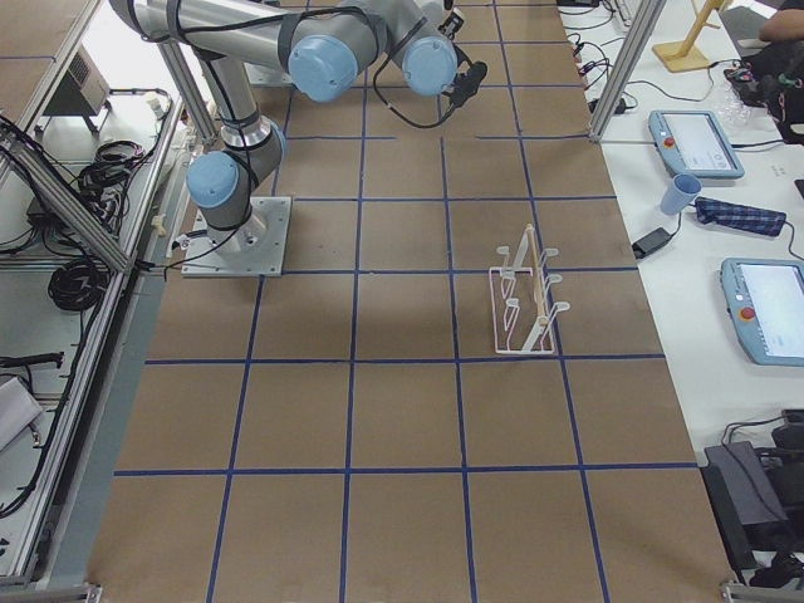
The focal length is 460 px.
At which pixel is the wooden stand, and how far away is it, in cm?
(676, 55), 171.3 cm
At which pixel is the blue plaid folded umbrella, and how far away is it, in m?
(707, 210), 1.331 m
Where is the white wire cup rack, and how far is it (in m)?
(524, 313), 1.113 m
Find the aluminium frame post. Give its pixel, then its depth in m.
(646, 24), 1.103 m
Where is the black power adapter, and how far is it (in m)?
(655, 239), 1.289 m
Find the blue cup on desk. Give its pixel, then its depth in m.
(684, 187), 1.302 m
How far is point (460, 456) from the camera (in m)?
0.955
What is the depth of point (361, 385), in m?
1.031
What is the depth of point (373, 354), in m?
1.068
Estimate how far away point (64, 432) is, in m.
1.633
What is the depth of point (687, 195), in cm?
129.7
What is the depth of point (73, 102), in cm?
221.6
